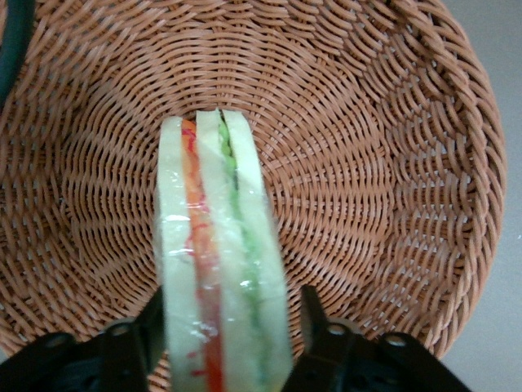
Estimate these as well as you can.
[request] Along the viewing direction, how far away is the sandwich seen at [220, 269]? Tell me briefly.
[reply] 12.0 cm.
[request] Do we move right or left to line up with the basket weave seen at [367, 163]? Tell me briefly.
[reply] Right, I think.
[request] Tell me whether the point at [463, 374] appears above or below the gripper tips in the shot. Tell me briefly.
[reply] The point at [463, 374] appears below the gripper tips in the shot.
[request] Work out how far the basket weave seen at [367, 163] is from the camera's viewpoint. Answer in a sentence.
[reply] Its depth is about 19.5 cm.
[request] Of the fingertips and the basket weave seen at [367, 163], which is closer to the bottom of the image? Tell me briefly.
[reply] The fingertips are closer to the bottom edge than the basket weave seen at [367, 163].
